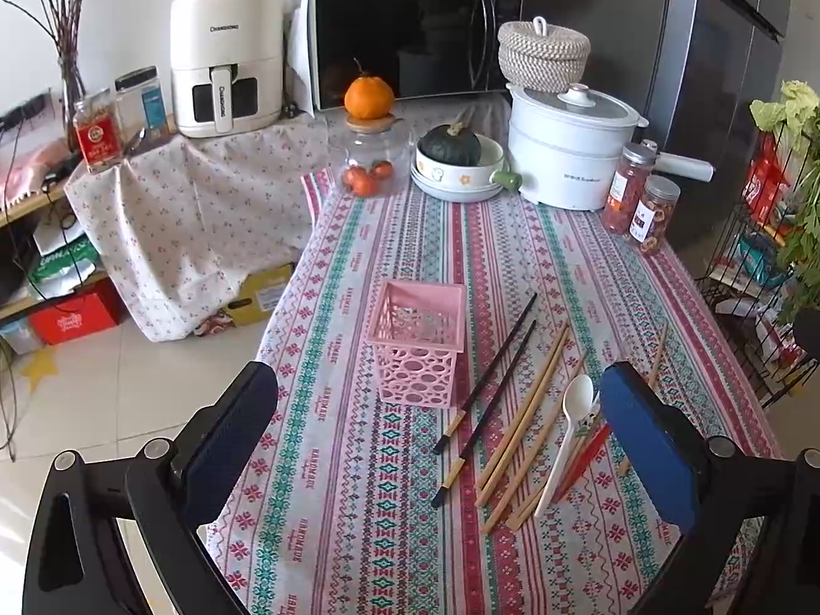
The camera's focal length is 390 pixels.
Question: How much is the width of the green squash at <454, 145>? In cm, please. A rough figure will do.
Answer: ~10 cm

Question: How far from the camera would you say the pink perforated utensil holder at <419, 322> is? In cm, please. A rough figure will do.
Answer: ~38 cm

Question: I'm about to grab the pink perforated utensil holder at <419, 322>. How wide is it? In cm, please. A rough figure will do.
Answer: ~8 cm

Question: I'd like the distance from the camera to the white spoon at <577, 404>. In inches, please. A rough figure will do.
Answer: ~14 in

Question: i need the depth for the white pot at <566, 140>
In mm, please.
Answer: ~568 mm

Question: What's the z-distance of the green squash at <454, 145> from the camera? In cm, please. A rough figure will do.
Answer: ~62 cm

